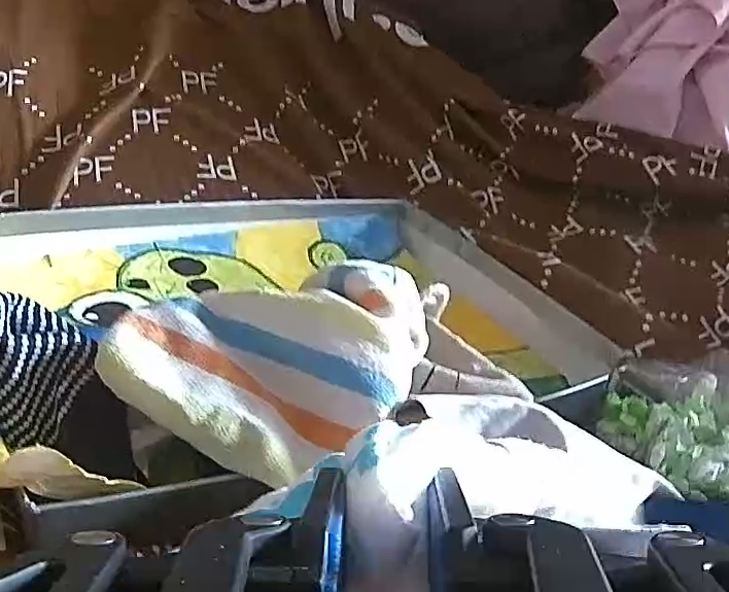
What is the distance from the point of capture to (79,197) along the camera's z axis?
0.53 m

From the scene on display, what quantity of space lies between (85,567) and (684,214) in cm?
64.0

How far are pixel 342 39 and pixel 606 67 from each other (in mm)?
283

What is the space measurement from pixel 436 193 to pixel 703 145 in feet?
0.85

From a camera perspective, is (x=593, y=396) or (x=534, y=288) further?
(x=534, y=288)

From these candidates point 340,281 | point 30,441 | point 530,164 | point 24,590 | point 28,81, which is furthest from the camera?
point 530,164

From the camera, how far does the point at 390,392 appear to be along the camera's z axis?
0.981 ft

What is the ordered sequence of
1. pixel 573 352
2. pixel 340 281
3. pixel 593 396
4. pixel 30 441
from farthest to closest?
1. pixel 573 352
2. pixel 593 396
3. pixel 340 281
4. pixel 30 441

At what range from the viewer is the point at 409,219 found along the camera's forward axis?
60.9 centimetres

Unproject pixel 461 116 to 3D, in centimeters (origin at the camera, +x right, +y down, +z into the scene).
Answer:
(9.4, -17.4, 72.8)

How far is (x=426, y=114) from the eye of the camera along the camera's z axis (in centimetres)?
72.4

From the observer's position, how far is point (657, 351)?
463 millimetres

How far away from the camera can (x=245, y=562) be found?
8.9 cm

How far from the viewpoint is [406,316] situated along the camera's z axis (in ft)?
1.07

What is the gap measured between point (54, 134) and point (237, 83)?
0.606 ft

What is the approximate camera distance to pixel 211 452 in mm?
278

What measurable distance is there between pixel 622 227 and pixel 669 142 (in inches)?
4.07

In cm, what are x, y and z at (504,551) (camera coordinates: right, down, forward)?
(1.9, 3.4, 9.8)

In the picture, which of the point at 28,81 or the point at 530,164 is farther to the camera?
the point at 530,164

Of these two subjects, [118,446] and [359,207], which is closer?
[118,446]

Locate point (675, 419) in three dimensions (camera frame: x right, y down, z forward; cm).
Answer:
(16.2, 6.4, 37.3)

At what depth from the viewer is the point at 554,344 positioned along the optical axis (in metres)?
0.50

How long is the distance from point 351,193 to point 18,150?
0.27 meters
